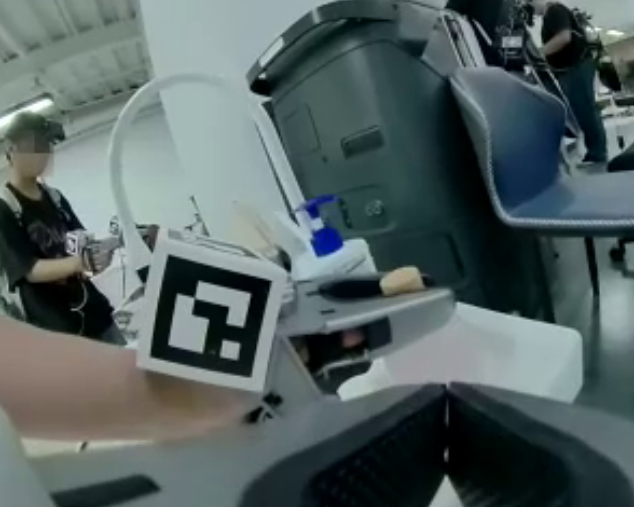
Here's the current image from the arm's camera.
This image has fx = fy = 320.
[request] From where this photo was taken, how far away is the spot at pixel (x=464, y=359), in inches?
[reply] roughly 9 inches
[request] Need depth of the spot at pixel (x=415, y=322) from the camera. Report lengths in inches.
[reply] roughly 8 inches
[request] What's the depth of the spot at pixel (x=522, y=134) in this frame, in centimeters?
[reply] roughly 67 centimeters
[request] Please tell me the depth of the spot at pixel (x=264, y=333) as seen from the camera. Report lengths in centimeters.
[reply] roughly 16 centimeters
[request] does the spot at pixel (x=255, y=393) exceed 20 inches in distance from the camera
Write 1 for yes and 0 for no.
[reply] 0
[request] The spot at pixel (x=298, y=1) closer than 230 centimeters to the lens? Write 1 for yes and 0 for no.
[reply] 1
